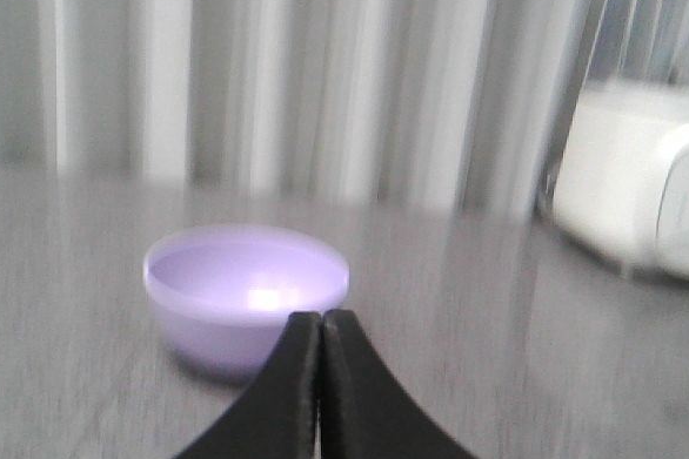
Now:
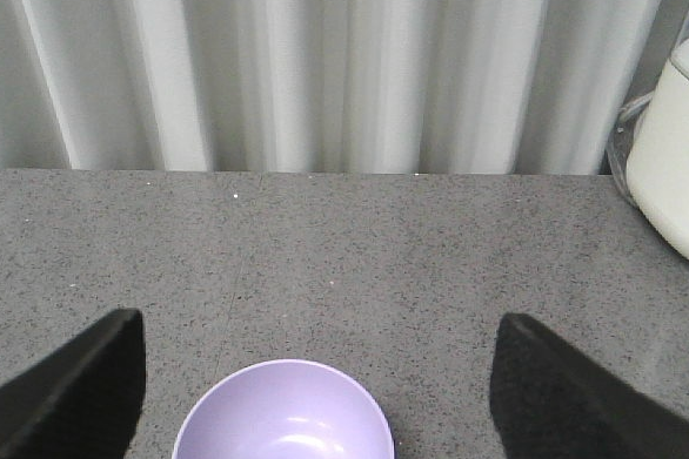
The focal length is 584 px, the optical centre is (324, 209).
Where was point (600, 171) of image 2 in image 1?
[532, 218]
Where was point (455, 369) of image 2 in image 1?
[406, 292]
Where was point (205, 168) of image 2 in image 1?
[183, 175]
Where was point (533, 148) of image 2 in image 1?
[475, 195]
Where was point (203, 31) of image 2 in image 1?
[206, 49]
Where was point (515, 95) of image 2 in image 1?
[461, 136]
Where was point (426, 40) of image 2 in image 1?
[389, 79]
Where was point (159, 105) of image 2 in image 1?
[153, 112]
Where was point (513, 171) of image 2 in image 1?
[458, 211]
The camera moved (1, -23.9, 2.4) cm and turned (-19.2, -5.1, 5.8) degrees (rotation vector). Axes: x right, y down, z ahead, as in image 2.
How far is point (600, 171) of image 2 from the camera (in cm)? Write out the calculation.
Same point in image 1: (532, 218)
Lens distortion: small
With the camera's turn undone = (532, 218) rotated by (19.2, 5.1, -5.8) degrees = (597, -15)
Disparity in y = -15 - 171 = -186 px
Pixels from centre = -15 - 209 = -224 px
Depth = (focal length * move down - pixels from centre * move ahead) / disparity = (584 * (-23.9) - (-224) * 2.4) / (-186) = (-13957.6 - (-537.6)) / (-186) = -13420 / (-186) = 72.2 cm
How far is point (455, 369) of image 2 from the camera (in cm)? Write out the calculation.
Same point in image 1: (406, 292)
Lens distortion: small
With the camera's turn undone = (406, 292) rotated by (19.2, 5.1, -5.8) degrees = (460, 82)
Disparity in y = 82 - 369 = -287 px
Pixels from centre = 82 - 209 = -127 px
Depth = (focal length * move down - pixels from centre * move ahead) / disparity = (584 * (-23.9) - (-127) * 2.4) / (-287) = (-13957.6 - (-304.8)) / (-287) = -13652.8 / (-287) = 47.6 cm
